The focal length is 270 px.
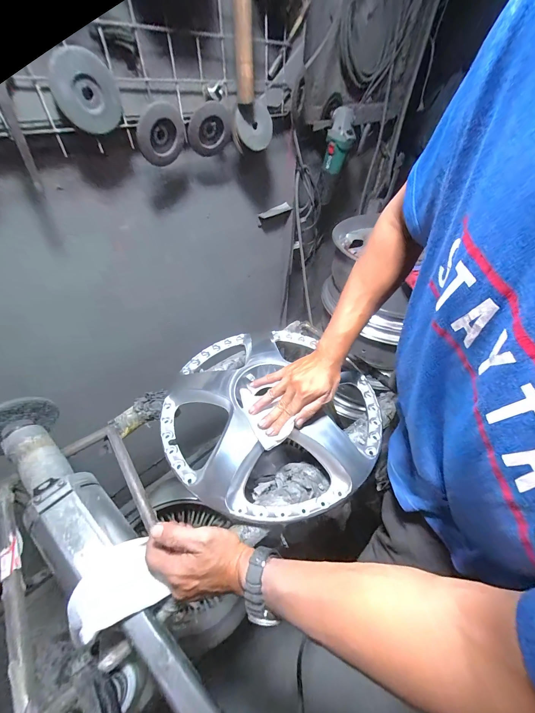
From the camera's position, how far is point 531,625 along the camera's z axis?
0.156 meters

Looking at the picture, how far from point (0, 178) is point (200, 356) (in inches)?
16.95

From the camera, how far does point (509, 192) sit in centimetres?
18.2

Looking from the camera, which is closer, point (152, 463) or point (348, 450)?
point (348, 450)

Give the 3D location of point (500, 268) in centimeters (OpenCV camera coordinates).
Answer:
(16.7, -6.3, 19.3)

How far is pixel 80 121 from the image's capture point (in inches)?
16.14

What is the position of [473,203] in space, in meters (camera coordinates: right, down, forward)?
(0.167, -0.125, 0.219)

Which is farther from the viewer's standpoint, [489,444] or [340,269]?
[340,269]

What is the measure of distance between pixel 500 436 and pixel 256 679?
1.101 meters

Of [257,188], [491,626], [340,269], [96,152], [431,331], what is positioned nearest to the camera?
[491,626]

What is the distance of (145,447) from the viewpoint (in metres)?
0.952

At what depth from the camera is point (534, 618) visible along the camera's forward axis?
0.513ft

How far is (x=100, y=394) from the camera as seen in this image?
721 millimetres

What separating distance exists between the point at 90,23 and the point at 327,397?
0.638 m

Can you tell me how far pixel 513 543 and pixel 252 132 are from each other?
751mm

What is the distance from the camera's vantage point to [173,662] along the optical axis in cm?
30.3

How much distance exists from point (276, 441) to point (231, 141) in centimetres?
63.2

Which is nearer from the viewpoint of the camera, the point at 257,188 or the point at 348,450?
the point at 348,450

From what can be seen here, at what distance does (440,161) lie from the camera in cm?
26.2

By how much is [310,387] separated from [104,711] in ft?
1.454

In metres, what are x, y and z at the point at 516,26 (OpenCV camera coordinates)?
(0.161, -0.213, 0.174)

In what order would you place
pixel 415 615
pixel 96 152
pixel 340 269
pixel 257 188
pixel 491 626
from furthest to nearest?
pixel 340 269, pixel 257 188, pixel 96 152, pixel 415 615, pixel 491 626

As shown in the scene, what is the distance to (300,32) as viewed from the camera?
572 millimetres
